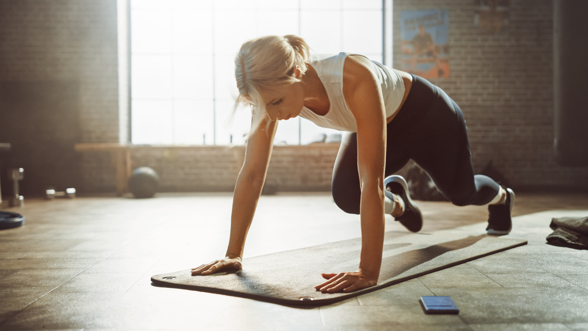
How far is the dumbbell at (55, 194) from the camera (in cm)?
553.9
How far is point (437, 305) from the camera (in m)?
1.202
